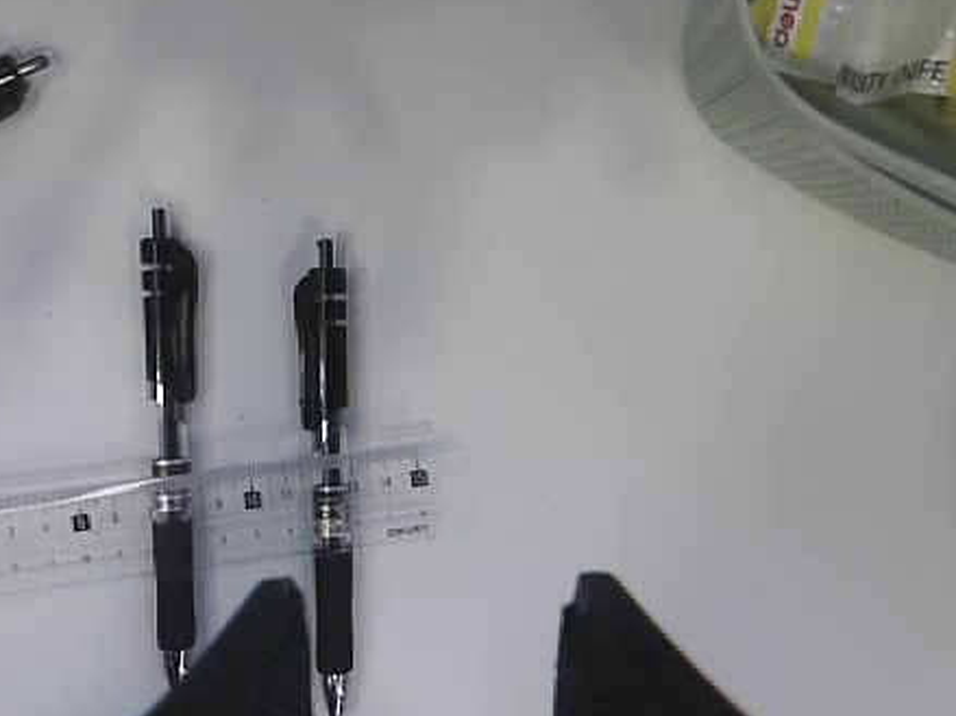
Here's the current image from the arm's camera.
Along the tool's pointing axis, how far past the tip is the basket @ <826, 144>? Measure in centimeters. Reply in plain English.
The fingertips would draw even with the basket @ <826, 144> after a forward move of 14.9 cm.
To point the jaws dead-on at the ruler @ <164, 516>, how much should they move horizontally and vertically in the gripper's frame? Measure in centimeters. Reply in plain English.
Aligning the claw with the ruler @ <164, 516> in the end effector's frame takes 7.6 cm left and 9.5 cm down.
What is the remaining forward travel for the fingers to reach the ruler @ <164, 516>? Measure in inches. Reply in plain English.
The axial distance from the jaws to the ruler @ <164, 516> is 6.9 in.
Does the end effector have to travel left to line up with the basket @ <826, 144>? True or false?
false
